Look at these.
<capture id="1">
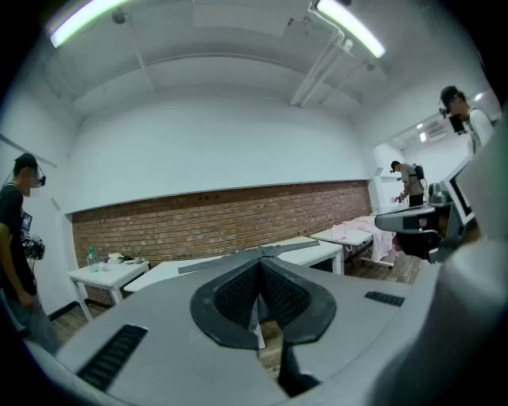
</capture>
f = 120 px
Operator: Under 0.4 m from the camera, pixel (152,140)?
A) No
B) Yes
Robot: A)
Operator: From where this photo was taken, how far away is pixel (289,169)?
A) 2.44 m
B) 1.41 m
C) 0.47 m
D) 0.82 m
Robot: B)
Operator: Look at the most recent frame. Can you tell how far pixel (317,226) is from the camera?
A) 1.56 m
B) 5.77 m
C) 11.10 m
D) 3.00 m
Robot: A)
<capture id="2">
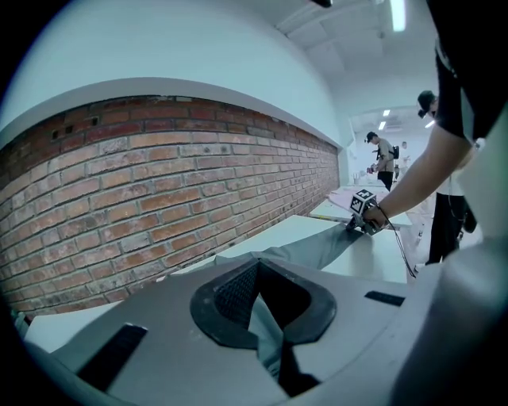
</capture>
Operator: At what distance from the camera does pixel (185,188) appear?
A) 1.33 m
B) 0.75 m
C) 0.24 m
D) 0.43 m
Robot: D)
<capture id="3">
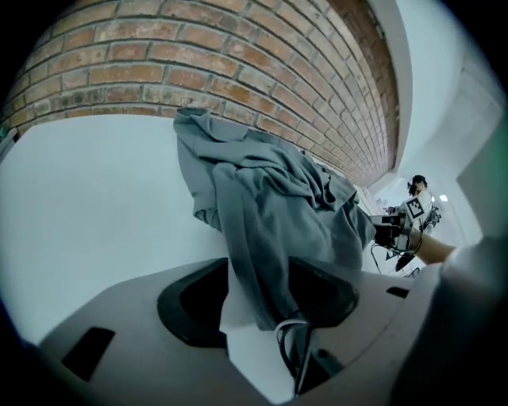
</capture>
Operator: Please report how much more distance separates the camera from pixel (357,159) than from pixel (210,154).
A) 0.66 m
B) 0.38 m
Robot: A)
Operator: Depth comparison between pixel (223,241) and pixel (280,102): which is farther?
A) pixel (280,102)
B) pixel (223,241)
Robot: A)
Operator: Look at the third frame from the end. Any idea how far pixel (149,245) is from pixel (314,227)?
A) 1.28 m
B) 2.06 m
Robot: B)
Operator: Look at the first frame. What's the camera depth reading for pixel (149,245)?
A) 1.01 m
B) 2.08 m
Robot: A)
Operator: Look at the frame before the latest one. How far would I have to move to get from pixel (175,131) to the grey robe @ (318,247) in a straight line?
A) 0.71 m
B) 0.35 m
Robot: A)
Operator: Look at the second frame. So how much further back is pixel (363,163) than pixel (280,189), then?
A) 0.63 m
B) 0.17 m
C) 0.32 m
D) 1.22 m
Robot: D)
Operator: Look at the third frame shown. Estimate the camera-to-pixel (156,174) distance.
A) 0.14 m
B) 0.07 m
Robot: A)
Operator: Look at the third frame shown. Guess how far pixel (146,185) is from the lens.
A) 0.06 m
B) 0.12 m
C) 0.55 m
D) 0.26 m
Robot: B)
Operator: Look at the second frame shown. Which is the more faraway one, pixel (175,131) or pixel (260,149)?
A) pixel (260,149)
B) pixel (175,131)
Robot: A)
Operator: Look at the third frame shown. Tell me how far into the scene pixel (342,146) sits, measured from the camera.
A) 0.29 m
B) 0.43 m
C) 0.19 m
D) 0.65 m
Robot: D)
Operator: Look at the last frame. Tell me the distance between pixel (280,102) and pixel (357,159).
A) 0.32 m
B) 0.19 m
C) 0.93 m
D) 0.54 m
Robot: C)
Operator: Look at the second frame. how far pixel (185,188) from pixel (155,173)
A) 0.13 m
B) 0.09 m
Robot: A)
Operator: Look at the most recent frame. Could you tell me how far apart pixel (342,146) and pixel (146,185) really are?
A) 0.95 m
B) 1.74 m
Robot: A)
